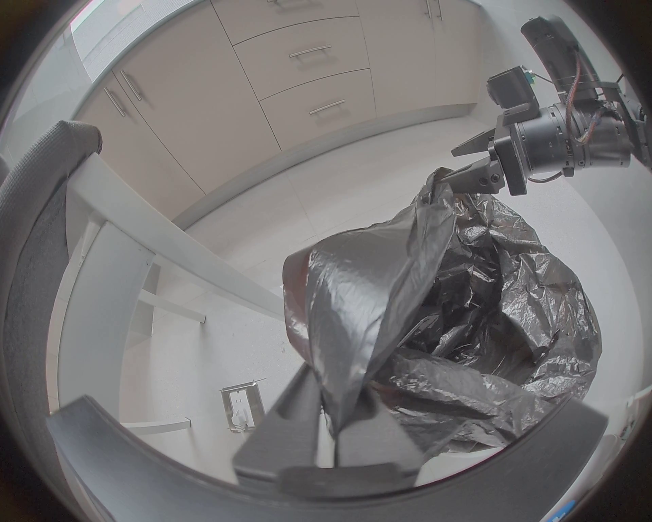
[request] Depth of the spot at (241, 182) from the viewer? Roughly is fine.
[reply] 0.72 meters
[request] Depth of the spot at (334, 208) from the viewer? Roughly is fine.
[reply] 0.56 meters
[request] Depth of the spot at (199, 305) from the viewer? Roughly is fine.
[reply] 0.50 meters
